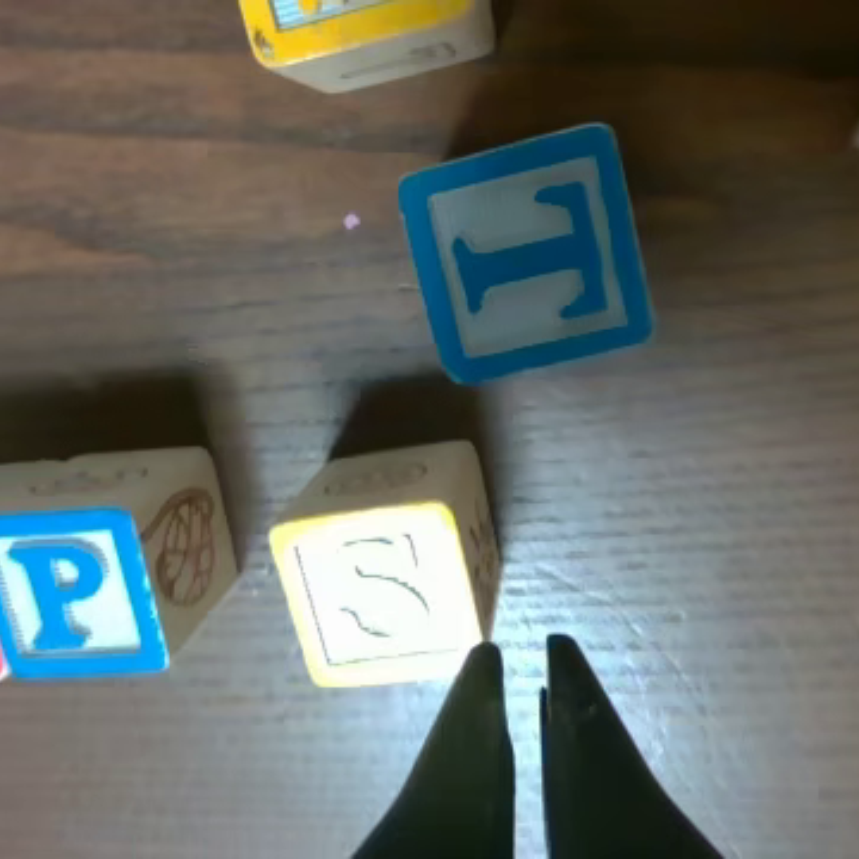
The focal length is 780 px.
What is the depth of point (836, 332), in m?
0.135
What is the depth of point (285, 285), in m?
0.140
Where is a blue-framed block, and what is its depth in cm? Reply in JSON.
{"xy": [552, 177], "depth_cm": 10.2}
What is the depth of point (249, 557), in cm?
15.6
